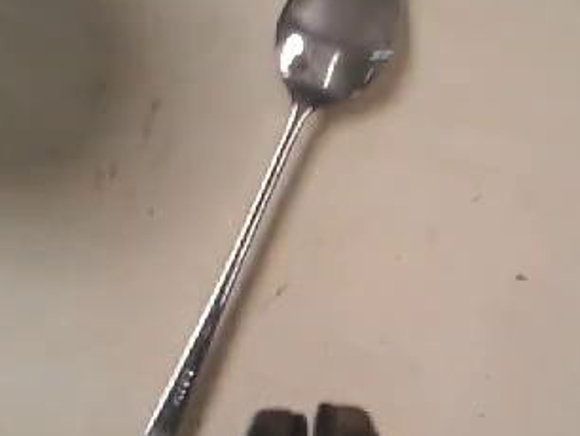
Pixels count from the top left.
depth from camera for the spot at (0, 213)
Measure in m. 0.316m
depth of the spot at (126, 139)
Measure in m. 0.319m
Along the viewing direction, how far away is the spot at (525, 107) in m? 0.322m
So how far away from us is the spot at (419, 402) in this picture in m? 0.307m
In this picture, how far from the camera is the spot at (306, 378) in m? 0.309m
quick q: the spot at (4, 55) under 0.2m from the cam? no
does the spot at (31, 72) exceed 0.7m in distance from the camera no
